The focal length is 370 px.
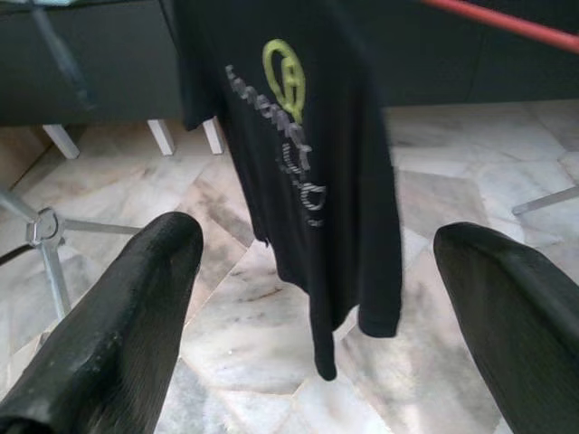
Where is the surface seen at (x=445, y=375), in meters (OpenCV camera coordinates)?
(0.309, 0.322, 0.741)

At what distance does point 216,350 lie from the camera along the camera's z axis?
32.66 inches

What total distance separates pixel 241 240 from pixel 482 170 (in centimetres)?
74.7

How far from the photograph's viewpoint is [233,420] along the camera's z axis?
0.73 m

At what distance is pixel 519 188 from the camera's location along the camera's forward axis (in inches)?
40.76

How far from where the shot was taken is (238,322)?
867 millimetres

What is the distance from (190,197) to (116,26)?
0.50 meters

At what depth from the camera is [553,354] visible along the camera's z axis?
0.198ft

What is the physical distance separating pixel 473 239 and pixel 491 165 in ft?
3.85

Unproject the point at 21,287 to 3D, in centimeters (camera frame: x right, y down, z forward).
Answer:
(-75.8, 19.5, 100.4)

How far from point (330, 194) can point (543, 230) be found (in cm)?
84.7

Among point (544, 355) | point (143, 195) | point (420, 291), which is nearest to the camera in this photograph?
point (544, 355)

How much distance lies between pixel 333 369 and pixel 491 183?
0.75 metres

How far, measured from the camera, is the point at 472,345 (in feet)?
0.28

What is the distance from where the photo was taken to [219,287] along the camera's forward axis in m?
0.93

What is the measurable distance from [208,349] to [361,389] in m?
0.35

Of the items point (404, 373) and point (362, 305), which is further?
point (404, 373)

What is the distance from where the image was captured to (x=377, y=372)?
0.76 metres

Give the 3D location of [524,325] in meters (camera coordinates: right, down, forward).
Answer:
(0.042, 0.020, 0.067)

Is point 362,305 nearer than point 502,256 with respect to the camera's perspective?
No

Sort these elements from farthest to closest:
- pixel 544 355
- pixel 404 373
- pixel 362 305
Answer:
pixel 404 373 → pixel 362 305 → pixel 544 355

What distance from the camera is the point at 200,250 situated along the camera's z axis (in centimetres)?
10.3

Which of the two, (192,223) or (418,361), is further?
(418,361)
